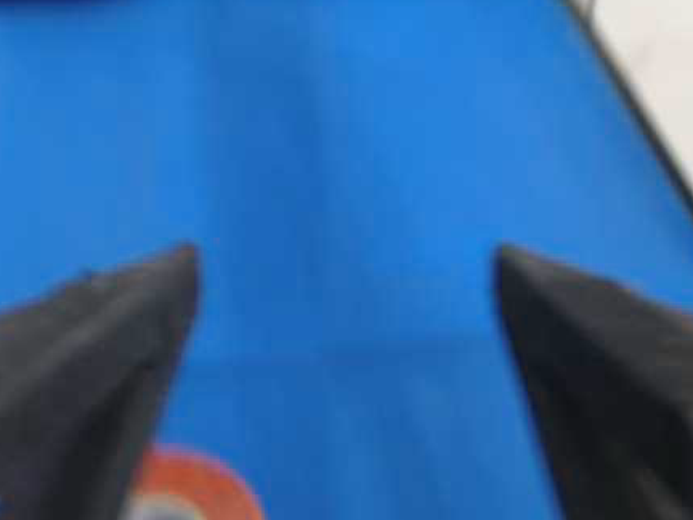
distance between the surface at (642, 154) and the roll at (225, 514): 29.1 centimetres
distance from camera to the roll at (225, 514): 35.0 centimetres
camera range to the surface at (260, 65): 54.5 centimetres
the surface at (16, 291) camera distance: 43.5 centimetres
